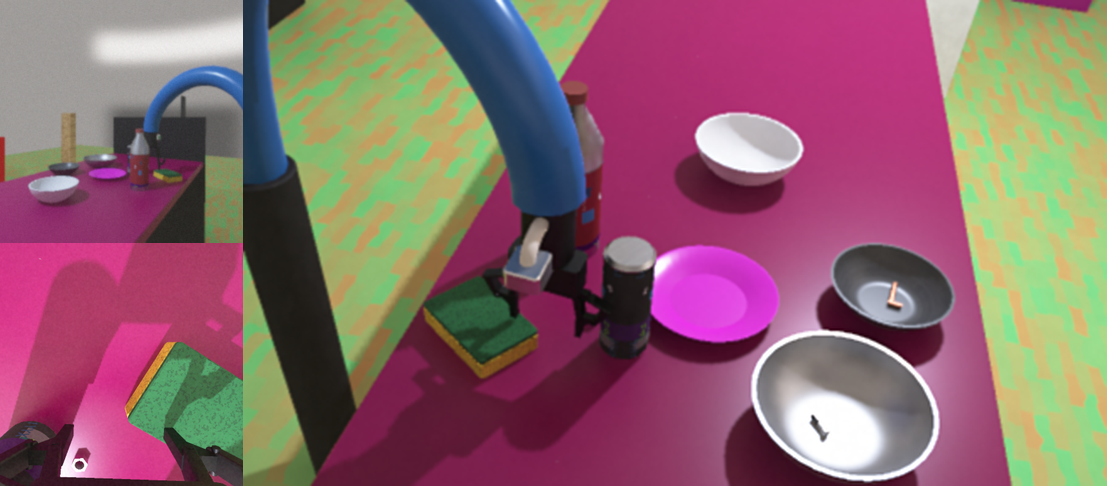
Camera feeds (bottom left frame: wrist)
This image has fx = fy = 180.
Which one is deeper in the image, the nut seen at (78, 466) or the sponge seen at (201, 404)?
the nut
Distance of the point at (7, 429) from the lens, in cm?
roughly 15.3 cm
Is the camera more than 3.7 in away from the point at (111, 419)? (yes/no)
yes
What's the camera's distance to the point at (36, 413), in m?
roughly 0.154 m
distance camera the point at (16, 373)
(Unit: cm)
roughly 14.8 cm
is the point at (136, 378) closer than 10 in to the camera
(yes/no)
yes
